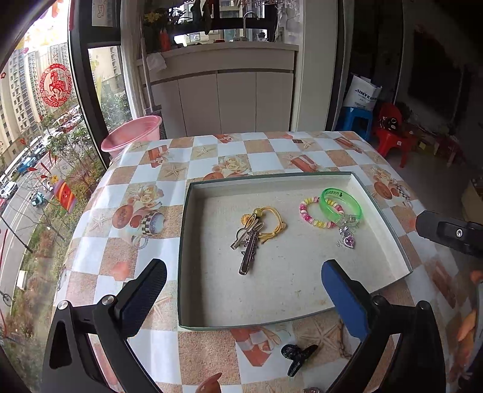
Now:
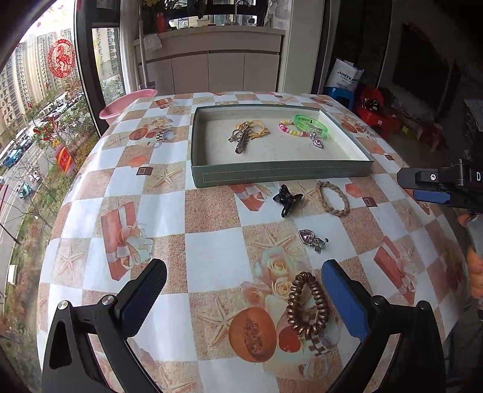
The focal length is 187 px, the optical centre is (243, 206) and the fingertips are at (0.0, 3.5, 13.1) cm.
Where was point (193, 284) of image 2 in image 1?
out of view
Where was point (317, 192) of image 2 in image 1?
[336, 333]
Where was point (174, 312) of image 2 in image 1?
out of view
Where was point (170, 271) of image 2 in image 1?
out of view
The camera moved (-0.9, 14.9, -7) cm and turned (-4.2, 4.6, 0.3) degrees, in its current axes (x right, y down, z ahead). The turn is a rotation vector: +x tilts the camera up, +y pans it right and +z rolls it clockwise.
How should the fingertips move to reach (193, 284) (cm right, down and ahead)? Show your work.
In image 1: out of view, so can't triangulate
Estimated depth ~ 16.3 cm
Right of the camera ~ -4.8 cm
Down from the camera ~ 7.5 cm
From the fingertips = (right, down, depth) - fingertips = (-4.8, 7.5, 16.3) - (0.0, 3.5, 13.1) = (-4.8, 4.0, 3.2) cm
If I closed now, would that point be between the fingertips? no
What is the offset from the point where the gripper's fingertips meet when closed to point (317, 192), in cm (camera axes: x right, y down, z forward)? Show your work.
In image 1: (336, 333)
Lens distortion: too large to triangulate
Estimated depth ~ 24.7 cm
Right of the camera ~ 10.4 cm
Down from the camera ~ -2.0 cm
From the fingertips = (right, down, depth) - fingertips = (10.4, -2.0, 24.7) - (0.0, 3.5, 13.1) = (10.4, -5.5, 11.6) cm
If I closed now, would that point be between the fingertips? no
